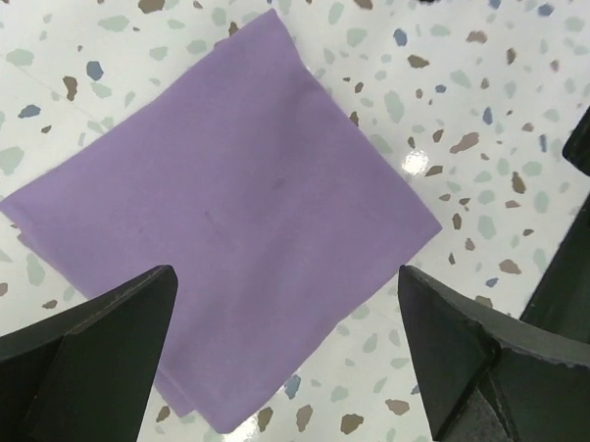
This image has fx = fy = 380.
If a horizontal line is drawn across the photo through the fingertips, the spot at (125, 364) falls below it.
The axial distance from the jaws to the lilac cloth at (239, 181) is 13.9cm.
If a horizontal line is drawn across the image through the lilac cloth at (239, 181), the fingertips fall below it.
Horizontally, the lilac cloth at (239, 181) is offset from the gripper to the left.
